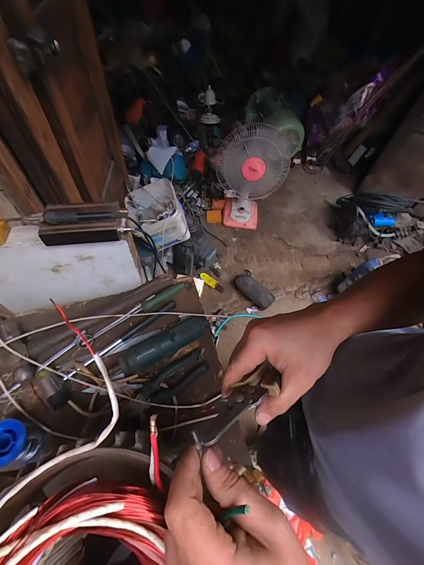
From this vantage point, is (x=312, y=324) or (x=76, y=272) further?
(x=76, y=272)

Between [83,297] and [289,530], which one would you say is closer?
[289,530]

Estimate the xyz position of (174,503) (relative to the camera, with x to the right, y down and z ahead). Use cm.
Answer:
(-2.4, 13.8, 15.8)

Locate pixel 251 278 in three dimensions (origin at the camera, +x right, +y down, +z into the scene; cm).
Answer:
(23.2, -2.1, 148.7)

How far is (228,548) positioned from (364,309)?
23.4cm

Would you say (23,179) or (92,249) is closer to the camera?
(92,249)

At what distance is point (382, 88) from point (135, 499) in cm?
204.1

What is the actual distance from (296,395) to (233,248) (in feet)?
4.808

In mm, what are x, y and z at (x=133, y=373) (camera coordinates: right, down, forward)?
(-152, 178, 493)

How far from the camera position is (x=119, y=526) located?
0.193 metres

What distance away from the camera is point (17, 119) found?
65.2 centimetres

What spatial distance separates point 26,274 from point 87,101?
80.2 centimetres

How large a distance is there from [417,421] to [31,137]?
38.01 inches

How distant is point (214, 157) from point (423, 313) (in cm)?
176.0

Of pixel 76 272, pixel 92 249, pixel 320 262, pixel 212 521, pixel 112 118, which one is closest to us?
pixel 212 521

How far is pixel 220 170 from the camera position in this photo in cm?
152.1

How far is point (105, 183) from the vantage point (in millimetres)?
1134

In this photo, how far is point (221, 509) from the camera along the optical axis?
0.177 m

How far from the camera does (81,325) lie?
0.514m

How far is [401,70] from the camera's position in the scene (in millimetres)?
1324

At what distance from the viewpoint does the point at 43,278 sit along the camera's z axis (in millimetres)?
597

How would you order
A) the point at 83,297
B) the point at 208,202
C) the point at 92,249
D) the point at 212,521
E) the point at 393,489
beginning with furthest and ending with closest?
the point at 208,202 → the point at 83,297 → the point at 92,249 → the point at 393,489 → the point at 212,521

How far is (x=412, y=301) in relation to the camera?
31.9 centimetres
